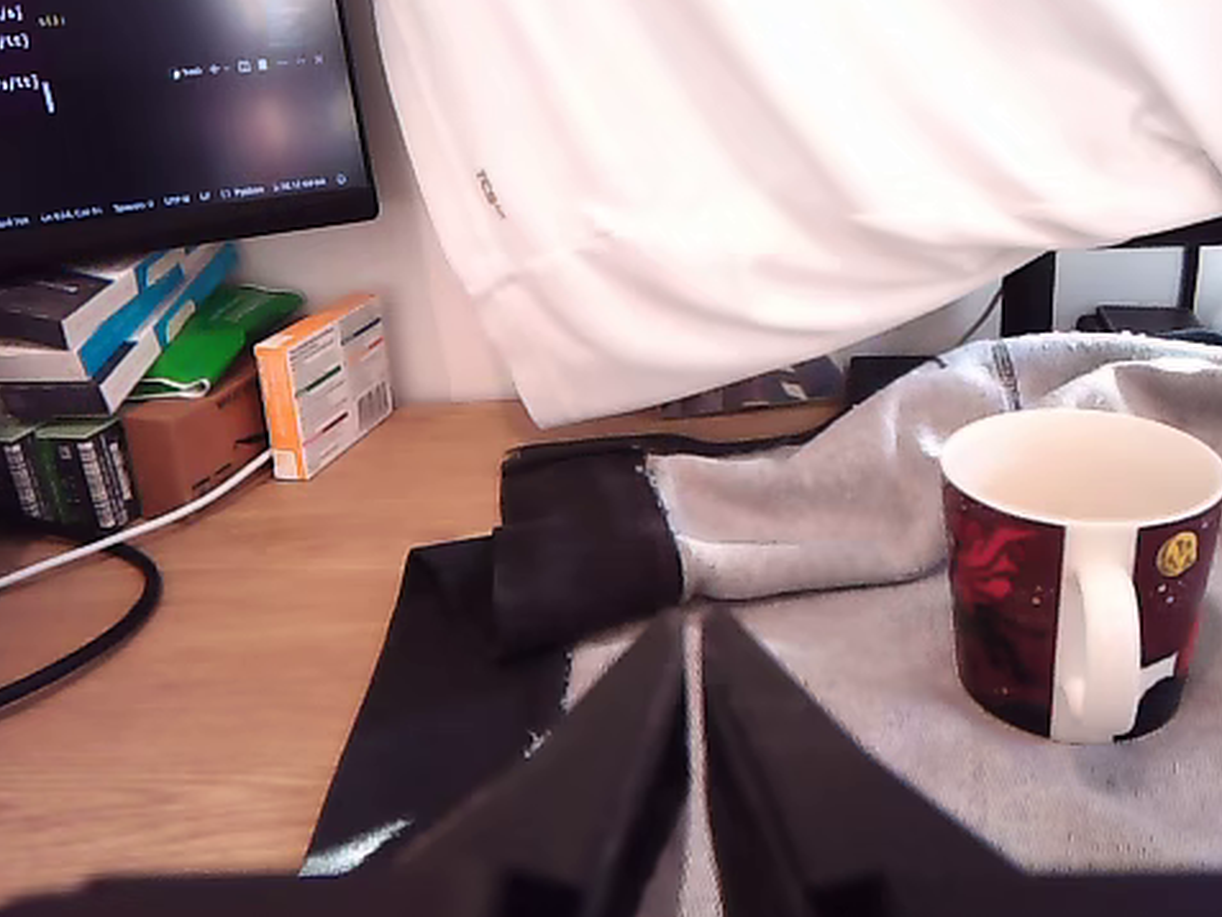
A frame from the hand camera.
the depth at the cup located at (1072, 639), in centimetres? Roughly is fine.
33 centimetres.
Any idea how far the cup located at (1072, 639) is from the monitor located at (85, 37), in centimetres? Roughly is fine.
49 centimetres.
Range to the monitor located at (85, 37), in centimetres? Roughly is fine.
54 centimetres.
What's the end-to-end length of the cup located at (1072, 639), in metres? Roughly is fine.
0.11 metres.
